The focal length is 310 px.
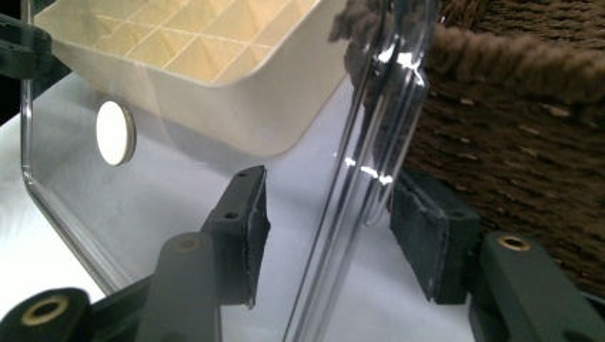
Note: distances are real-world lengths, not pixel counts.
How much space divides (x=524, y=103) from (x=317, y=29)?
0.470ft

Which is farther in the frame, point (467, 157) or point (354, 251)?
point (354, 251)

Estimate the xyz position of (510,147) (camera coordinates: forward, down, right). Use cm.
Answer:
(9.4, -0.7, 6.4)

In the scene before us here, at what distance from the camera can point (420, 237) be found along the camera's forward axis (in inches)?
3.16

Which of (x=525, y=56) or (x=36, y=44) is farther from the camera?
(x=36, y=44)

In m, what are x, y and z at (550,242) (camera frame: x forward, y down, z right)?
(0.121, 0.029, 0.098)

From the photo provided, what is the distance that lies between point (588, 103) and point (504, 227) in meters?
0.07

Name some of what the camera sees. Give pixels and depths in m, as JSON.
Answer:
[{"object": "lid", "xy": [179, 185], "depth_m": 0.221}]

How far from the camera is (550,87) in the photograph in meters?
0.07

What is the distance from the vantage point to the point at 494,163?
104 mm

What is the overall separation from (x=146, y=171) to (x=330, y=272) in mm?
160

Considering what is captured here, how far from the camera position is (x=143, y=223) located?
0.21 metres

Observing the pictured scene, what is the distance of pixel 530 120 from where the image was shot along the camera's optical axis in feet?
0.26

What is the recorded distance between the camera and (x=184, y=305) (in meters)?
0.05

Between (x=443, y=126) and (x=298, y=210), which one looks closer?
(x=443, y=126)

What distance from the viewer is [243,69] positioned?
22.8 centimetres

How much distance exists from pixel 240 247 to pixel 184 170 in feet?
0.57

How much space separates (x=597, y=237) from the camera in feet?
0.35
